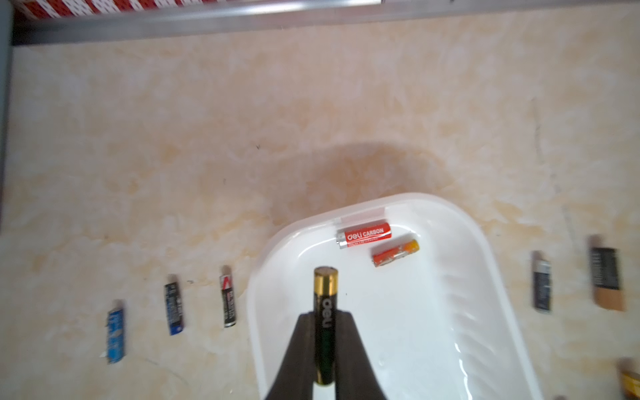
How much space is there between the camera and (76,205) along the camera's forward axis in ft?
0.78

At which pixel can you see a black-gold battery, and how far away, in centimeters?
(325, 287), 9.3 centimeters

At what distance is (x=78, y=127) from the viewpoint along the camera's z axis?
9.87 inches

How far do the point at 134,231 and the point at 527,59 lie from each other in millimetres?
451

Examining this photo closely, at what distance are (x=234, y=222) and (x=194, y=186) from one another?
5.8 centimetres

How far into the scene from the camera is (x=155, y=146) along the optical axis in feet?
0.80

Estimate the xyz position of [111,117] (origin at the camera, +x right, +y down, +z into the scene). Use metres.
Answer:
(-0.237, -0.084, 0.251)

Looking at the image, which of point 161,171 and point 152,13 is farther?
point 152,13

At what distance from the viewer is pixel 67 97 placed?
0.26m

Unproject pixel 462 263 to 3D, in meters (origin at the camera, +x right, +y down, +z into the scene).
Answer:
(0.127, 0.057, 0.205)

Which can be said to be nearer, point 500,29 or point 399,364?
point 399,364

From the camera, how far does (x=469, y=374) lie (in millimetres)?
195

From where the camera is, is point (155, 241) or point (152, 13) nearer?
point (155, 241)

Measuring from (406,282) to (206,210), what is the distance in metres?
0.21

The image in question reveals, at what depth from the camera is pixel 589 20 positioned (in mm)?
248

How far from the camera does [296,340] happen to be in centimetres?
7.6

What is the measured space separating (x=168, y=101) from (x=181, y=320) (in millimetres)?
216

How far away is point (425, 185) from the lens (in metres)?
0.23

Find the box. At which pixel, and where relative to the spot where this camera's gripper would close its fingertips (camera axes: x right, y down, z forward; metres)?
[398, 329], offset (0.067, 0.061, 0.107)
